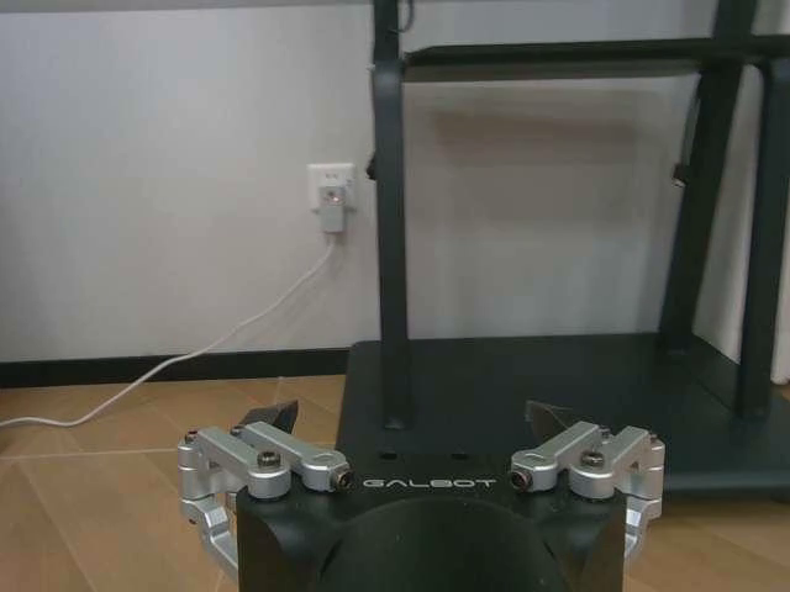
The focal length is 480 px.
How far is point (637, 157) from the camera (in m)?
0.912
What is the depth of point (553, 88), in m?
0.862
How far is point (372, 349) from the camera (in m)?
0.948
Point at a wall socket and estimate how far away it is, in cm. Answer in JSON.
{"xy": [322, 175], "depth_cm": 89.1}
